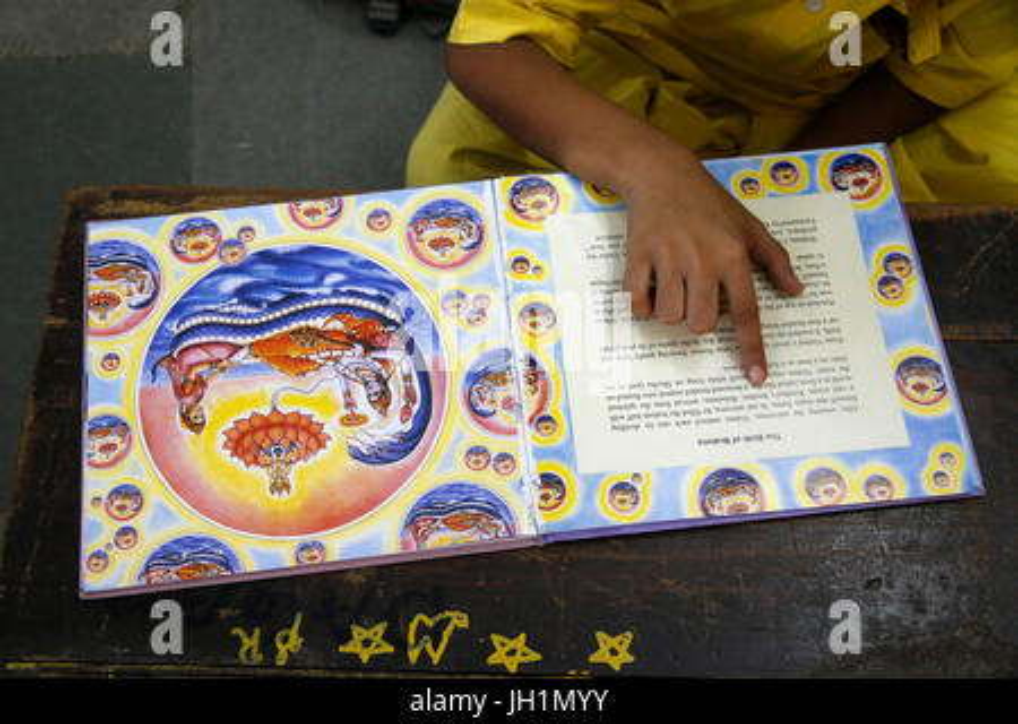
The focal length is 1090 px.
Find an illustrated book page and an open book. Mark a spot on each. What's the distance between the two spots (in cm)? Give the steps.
Illustrated book page: at (697, 392), depth ≈ 58.9 cm
Open book: at (489, 378), depth ≈ 59.3 cm
Gap in the image plane ≈ 11.3 cm
Depth gap = 59.3 - 58.9 = 0.4 cm
Distance = √(gap in the image plane² + depth gap²) = √(11.3² + 0.4²) = 11.3 cm
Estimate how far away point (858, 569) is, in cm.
57.8
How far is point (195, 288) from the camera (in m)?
0.608
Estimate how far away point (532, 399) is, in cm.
58.9
